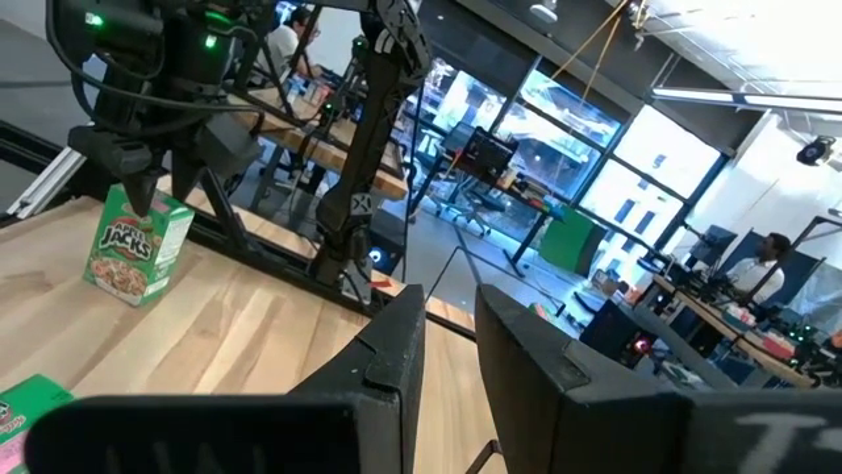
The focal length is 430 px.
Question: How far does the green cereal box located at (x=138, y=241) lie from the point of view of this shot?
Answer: Approximately 45.7 cm.

